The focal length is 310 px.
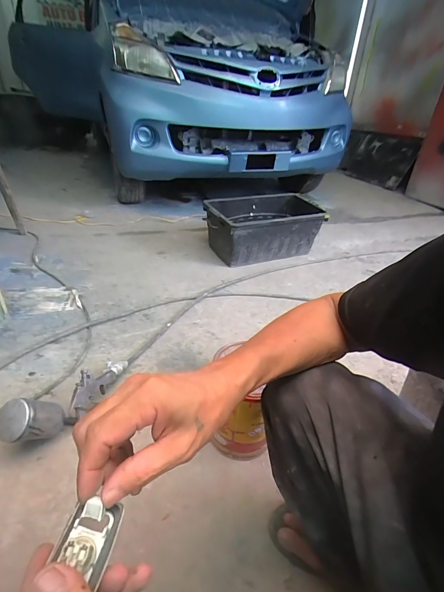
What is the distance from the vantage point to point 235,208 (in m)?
1.49

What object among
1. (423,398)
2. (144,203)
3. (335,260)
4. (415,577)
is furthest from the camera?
(144,203)

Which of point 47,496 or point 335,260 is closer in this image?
point 47,496

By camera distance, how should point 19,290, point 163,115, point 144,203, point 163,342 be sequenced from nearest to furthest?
point 163,342
point 19,290
point 163,115
point 144,203

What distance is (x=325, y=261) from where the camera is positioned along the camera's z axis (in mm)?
1528

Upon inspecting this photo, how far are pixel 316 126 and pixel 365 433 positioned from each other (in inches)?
67.35

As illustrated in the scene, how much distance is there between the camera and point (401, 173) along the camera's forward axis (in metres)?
2.23

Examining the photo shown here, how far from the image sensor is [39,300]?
3.643ft

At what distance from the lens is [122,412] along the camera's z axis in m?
0.21

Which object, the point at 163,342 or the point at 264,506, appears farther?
the point at 163,342

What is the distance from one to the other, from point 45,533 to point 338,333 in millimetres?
626

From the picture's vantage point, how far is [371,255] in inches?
61.56

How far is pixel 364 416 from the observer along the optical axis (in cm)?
33.0

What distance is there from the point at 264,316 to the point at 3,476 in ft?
2.77

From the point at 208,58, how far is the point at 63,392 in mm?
1220

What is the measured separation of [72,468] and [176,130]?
4.382 ft

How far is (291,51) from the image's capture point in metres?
1.51

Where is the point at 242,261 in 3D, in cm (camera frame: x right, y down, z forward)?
(9.6, -16.1, 143.5)

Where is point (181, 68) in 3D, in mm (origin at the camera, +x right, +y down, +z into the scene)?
(-146, -821, 1108)

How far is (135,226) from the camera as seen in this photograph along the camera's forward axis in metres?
1.74

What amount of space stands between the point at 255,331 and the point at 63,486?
68.1 cm

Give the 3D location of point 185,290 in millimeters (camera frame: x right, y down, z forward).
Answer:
(-150, -24, 1272)

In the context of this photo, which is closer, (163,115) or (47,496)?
(47,496)
